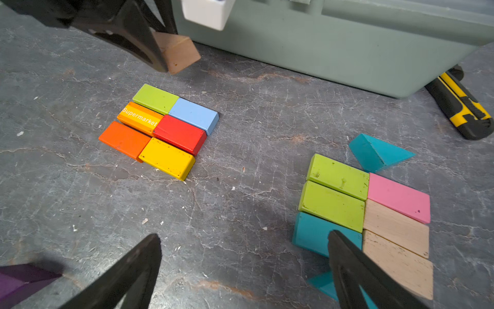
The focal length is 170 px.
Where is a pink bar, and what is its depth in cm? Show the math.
Position in the image: (398, 197)
Edges: (394, 210), (404, 185)
Apparent span = √((404 − 394)² + (210 − 185)²) = 27 px
True span ≈ 2.9 cm
Distance from the camera = focal length × true span / apparent span = 170 × 2.9 / 27 = 18.3 cm
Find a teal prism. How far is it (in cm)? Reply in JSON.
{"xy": [313, 232], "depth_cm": 16.8}
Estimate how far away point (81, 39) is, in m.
0.32
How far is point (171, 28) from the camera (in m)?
0.19
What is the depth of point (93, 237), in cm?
18.0
